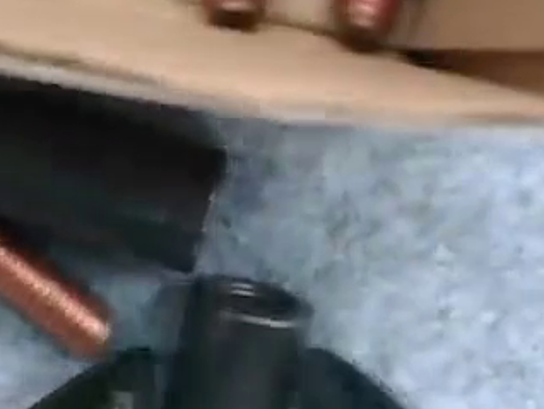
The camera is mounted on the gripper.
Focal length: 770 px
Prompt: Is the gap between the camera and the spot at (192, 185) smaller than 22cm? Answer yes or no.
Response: Yes

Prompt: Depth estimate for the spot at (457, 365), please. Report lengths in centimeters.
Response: ~12.2cm

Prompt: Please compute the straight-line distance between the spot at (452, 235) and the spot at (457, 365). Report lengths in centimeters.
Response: ~2.1cm

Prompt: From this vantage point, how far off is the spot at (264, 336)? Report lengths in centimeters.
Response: ~10.1cm

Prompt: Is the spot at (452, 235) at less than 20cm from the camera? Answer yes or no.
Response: Yes

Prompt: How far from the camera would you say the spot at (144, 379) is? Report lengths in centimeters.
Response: ~10.9cm

